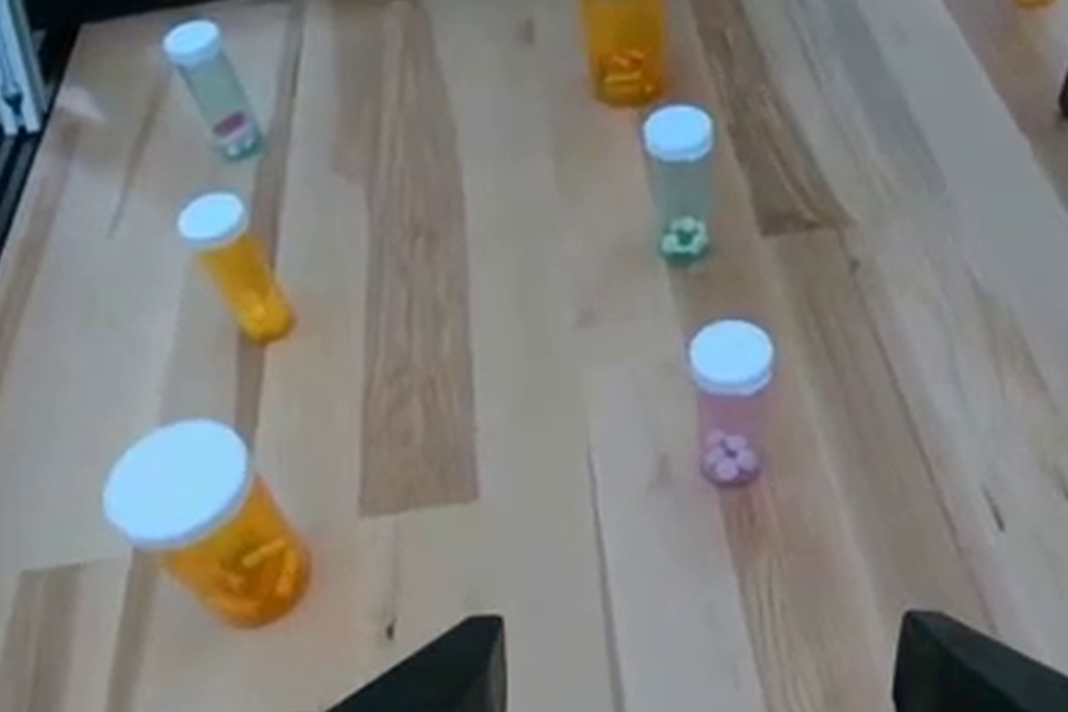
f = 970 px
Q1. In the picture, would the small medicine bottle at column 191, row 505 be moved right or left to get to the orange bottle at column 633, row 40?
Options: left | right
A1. right

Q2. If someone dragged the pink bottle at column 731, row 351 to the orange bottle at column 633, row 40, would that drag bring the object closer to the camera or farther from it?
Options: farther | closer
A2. farther

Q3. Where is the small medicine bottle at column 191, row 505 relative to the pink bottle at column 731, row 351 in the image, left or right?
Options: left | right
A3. left

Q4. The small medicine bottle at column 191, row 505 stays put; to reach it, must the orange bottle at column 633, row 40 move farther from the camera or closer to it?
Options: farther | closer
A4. closer

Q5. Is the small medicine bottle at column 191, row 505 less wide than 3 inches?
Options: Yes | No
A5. Yes

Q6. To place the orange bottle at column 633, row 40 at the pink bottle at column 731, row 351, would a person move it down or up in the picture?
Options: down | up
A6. down

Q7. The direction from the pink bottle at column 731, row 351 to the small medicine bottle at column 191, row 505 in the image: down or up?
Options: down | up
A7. down

